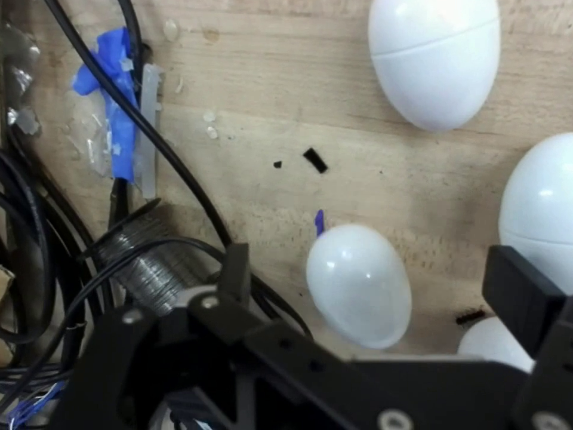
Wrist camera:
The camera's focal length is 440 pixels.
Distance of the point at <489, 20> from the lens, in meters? around 0.147 m
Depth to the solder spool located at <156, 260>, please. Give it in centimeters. around 22.7 cm
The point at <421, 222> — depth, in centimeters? around 21.2 cm
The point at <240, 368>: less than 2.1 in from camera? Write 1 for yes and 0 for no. 0
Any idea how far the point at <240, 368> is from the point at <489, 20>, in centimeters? around 13.6 cm
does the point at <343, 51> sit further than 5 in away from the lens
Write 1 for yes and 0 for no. 1
